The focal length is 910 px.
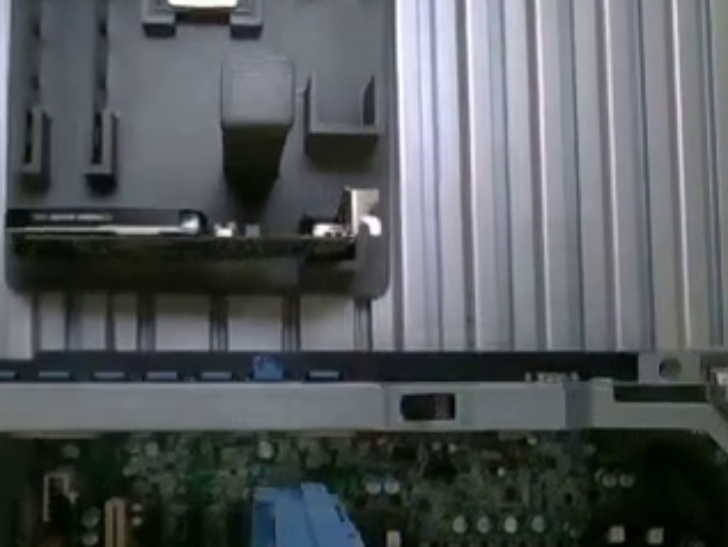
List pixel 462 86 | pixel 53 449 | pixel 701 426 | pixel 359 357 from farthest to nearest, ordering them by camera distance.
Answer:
pixel 462 86 → pixel 359 357 → pixel 53 449 → pixel 701 426

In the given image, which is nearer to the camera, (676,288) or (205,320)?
(205,320)

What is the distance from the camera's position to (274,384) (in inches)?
12.54

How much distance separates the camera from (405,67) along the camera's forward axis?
1.701 ft

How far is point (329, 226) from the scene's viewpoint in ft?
1.379

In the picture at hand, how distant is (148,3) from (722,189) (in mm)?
335

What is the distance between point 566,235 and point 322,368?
0.519 feet

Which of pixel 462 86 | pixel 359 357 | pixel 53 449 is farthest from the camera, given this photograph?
pixel 462 86

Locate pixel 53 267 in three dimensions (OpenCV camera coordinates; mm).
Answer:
(-167, -3, 474)

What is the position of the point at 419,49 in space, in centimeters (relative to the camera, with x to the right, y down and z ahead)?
(2.9, -12.5, 52.3)

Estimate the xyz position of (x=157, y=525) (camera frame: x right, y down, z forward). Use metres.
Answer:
(-0.106, 0.129, 0.449)

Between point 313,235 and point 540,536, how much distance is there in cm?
20.4

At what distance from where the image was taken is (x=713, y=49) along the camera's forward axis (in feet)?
1.795

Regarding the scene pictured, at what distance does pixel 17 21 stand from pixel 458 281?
277 mm

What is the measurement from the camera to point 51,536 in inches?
14.99

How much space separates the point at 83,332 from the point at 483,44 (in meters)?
0.273

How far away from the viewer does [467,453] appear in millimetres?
476

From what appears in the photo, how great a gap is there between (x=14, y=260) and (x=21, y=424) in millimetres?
191

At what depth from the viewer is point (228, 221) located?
0.484 m

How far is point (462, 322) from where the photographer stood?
0.505m

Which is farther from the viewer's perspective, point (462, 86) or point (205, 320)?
point (462, 86)

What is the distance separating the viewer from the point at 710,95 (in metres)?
0.543

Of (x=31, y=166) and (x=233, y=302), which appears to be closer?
(x=31, y=166)
